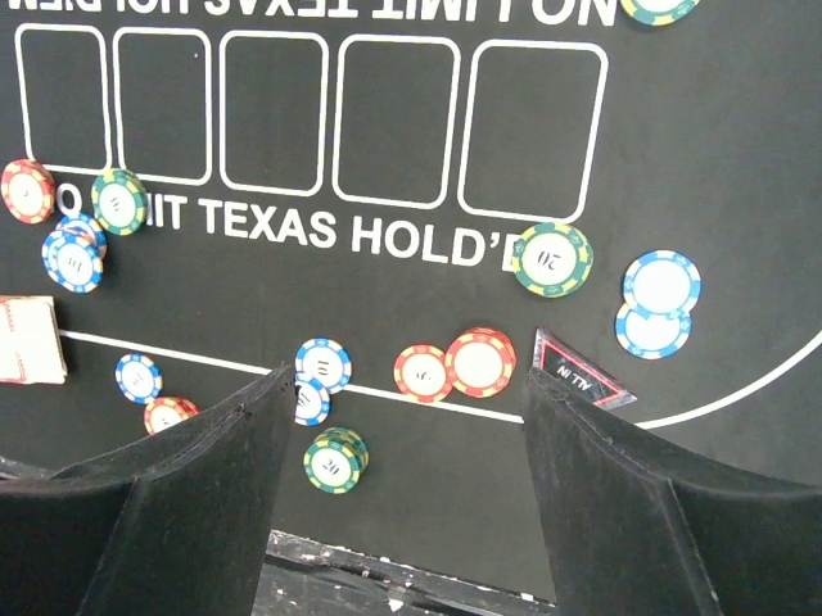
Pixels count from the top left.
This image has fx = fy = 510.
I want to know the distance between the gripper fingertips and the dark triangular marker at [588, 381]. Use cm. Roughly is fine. 19 centimeters.
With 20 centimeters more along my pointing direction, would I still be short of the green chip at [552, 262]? No.
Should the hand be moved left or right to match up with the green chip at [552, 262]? Right.
